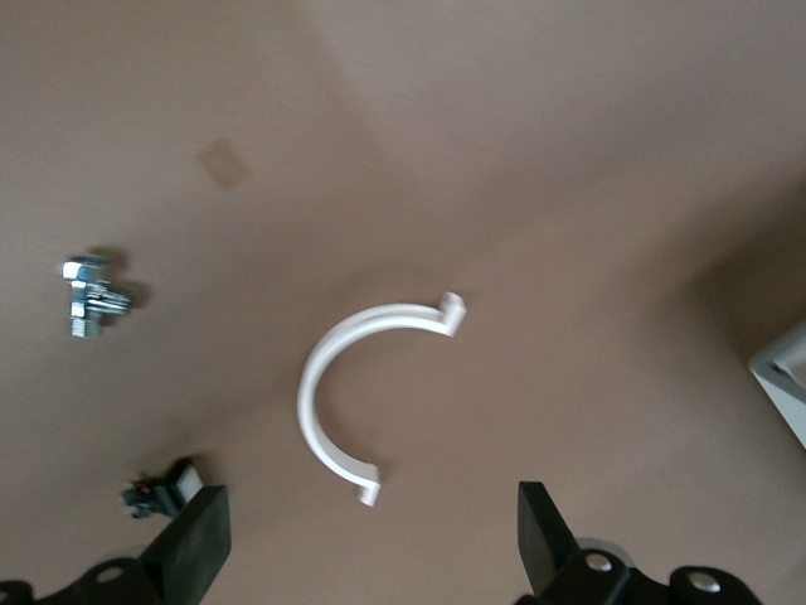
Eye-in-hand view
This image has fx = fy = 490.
Pointing the TCP at the white C-shaped clip means moving it in the image up.
To be in line with the white C-shaped clip, the fingertips should slide 3.8 centimetres to the right.
The forward offset of the white C-shaped clip from the gripper's fingertips along the approach axis is 21.5 centimetres.
